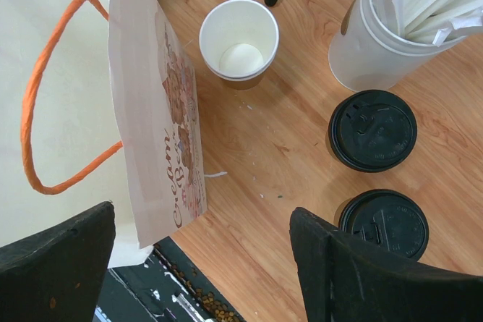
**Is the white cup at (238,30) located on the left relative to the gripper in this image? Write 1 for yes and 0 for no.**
0

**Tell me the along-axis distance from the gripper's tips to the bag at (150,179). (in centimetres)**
Close to 4.5 centimetres.

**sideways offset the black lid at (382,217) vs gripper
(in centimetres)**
18.1 centimetres to the right, approximately.

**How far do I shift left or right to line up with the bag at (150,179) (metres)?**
Approximately 0.036 metres to the left.

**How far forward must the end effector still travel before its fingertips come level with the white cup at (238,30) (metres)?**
The white cup at (238,30): 0.307 metres.

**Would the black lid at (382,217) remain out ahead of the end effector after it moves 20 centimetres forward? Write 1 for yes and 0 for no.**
0

